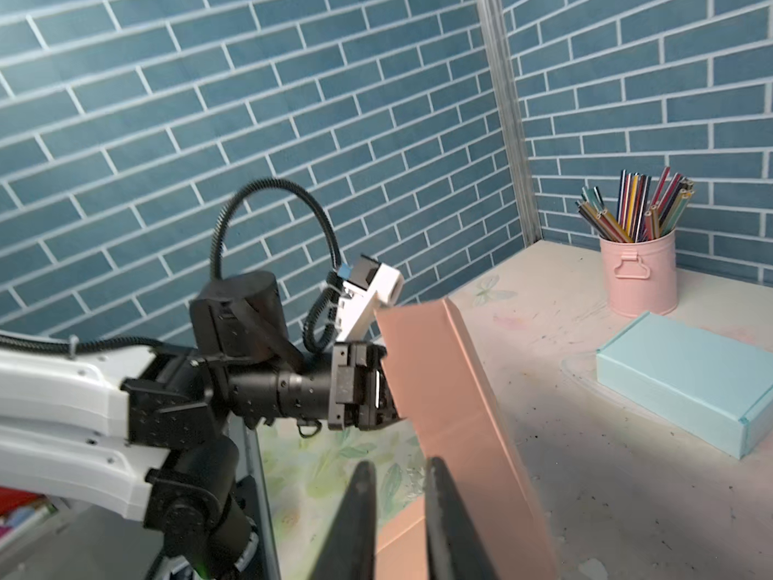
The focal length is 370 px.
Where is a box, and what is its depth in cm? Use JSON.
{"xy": [713, 384], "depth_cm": 37.7}
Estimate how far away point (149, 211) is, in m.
0.587
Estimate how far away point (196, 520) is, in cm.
34.2
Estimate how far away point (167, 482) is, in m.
0.335
